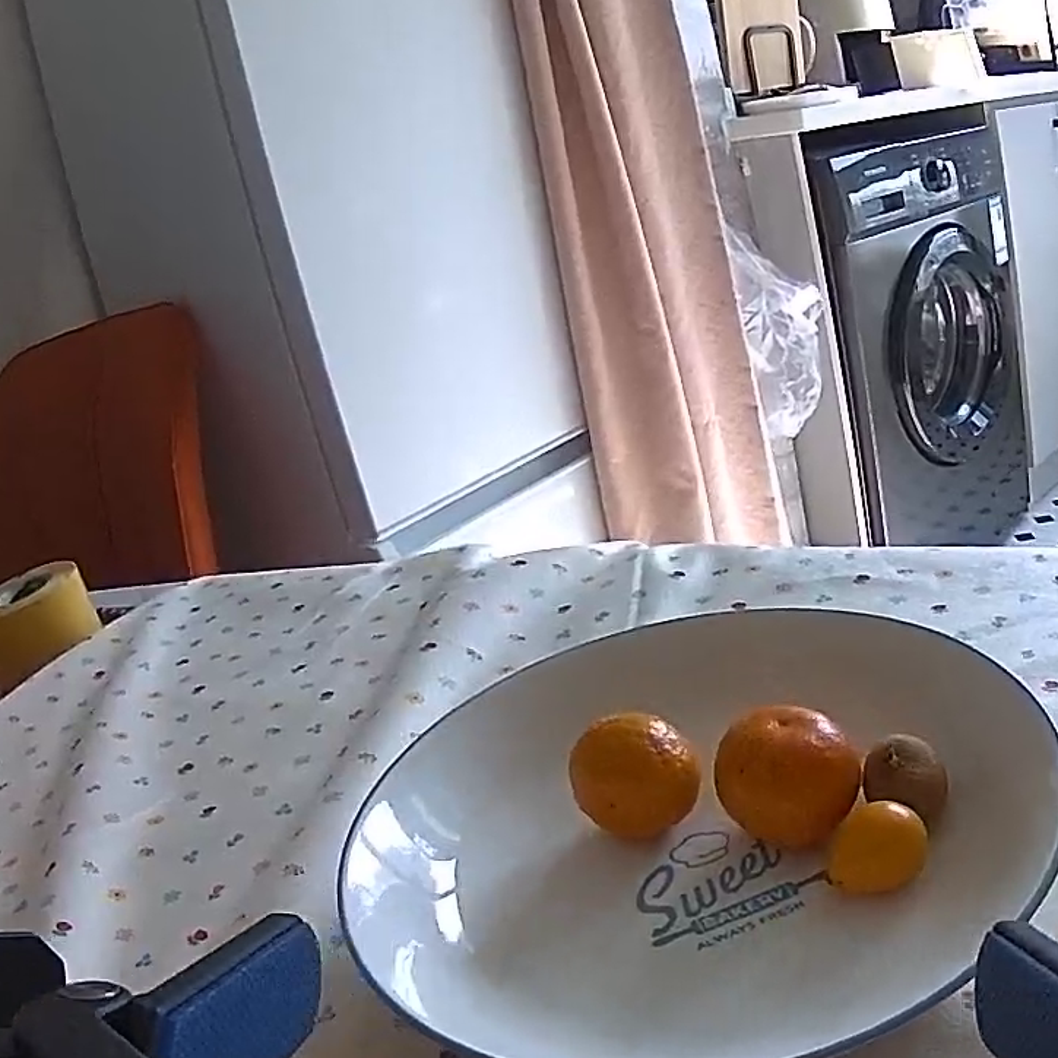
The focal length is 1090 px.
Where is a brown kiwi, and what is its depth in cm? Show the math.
Position in the image: (908, 772)
Edges: (864, 758), (948, 790)
Apparent size = √((948 − 864)² + (790 − 758)²) = 90 px
Actual size ≈ 2.7 cm
Depth = focal length × actual size ÷ apparent size = 1090 × 2.7 ÷ 90 = 32.7 cm
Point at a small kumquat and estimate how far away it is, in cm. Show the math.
Position in the image: (880, 843)
Edges: (827, 846), (928, 851)
Apparent size = √((928 − 827)² + (851 − 846)²) = 101 px
Actual size ≈ 2.8 cm
Depth = focal length × actual size ÷ apparent size = 1090 × 2.8 ÷ 101 = 30.2 cm
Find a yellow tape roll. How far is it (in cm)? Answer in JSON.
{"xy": [32, 602], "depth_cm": 58.4}
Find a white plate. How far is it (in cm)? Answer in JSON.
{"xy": [463, 957], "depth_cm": 30.1}
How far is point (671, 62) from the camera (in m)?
1.181
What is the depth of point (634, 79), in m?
1.177
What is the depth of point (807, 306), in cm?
150.9
